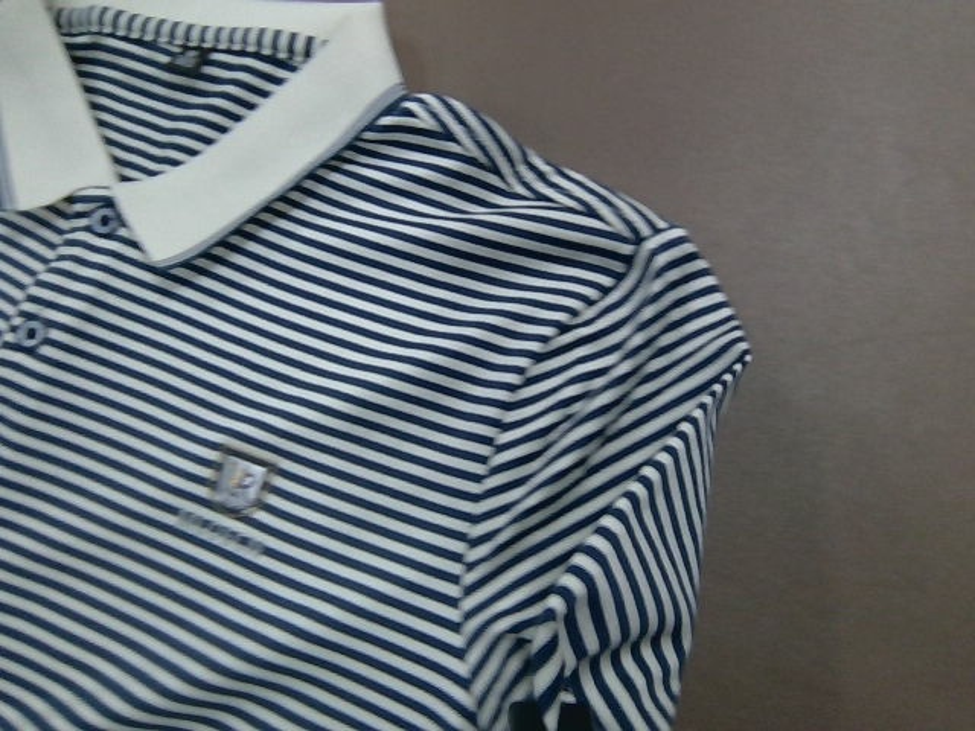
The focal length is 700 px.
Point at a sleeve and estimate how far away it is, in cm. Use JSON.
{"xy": [584, 564], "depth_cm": 17.2}
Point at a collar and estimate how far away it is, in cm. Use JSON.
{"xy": [52, 148], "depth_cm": 28.1}
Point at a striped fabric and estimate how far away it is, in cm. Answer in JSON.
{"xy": [473, 358], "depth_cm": 23.2}
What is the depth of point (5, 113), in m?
0.291
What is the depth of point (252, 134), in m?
0.270
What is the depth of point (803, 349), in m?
0.220
